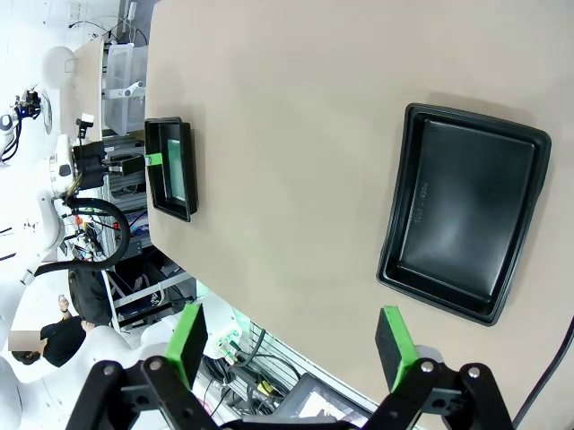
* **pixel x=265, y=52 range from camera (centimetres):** 39.9
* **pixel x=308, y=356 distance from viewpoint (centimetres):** 49.2
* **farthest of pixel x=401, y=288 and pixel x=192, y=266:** pixel x=192, y=266
